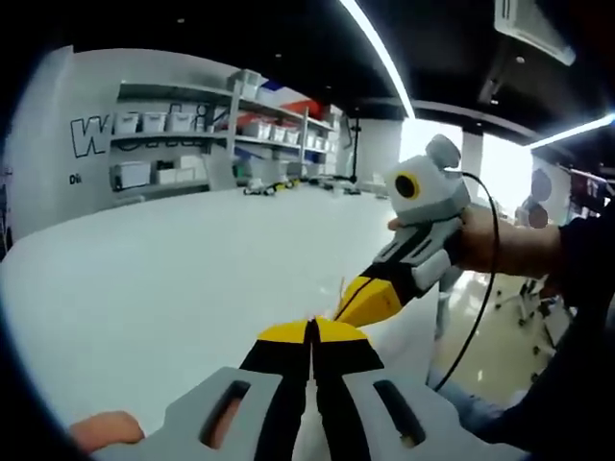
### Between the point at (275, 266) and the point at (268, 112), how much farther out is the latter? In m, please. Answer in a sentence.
The range offset of the point at (268, 112) beyond the point at (275, 266) is 2.432 m.

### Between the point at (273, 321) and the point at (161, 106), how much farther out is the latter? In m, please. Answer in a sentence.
The range offset of the point at (161, 106) beyond the point at (273, 321) is 1.367 m.

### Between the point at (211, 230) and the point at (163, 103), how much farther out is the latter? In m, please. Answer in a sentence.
The range offset of the point at (163, 103) beyond the point at (211, 230) is 1.086 m.

